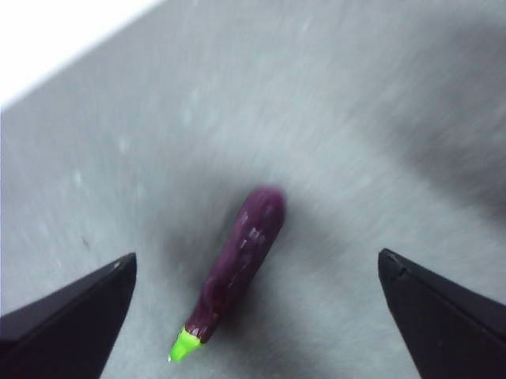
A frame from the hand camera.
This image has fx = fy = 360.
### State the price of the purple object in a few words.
Can't tell from the photo.

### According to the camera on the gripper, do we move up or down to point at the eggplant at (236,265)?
down

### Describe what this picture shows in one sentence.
A long purple object with a bright green end, resembling a toy eggplant, lies on a grey surface between two dark gripper fingers.

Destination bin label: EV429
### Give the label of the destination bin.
EV429

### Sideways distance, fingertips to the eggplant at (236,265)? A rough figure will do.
left 2cm

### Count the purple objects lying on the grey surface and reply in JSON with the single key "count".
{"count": 1}

